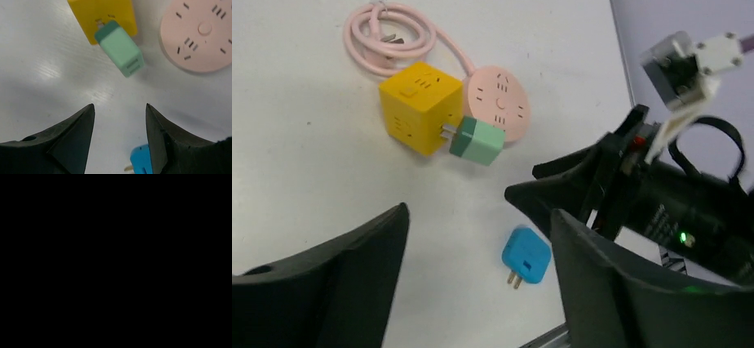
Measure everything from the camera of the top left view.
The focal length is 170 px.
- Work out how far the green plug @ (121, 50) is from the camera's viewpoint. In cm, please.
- It's 14.8 cm away.
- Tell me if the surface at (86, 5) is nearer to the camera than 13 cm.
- no
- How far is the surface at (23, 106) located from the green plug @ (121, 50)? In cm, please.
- About 21.3 cm apart.
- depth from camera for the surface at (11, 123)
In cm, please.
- I'd estimate 28.8 cm.
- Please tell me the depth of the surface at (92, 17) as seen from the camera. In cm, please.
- Looks like 17.2 cm.
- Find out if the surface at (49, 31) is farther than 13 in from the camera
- no
